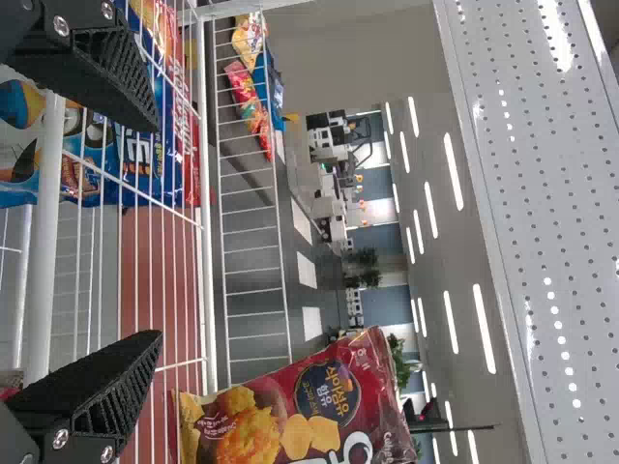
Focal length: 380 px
**Distance to point (342,102) exceeds distance to point (337,426) by how much? No need to be exact.**
Around 2050 millimeters

**Distance to point (349,28) exceeds distance to point (496,33) by how much? No need to be exact.**
Around 1414 millimeters

**Check whether the distance from the camera to point (568,301) exceeds 200 millimeters. Answer yes or no.**
Yes

**Depth comparison between point (574,33) and point (84,417): which is farther?**
Point (574,33)

**Find the distance between point (574,33) and point (337,426). No need to be exact.**
Around 516 millimeters

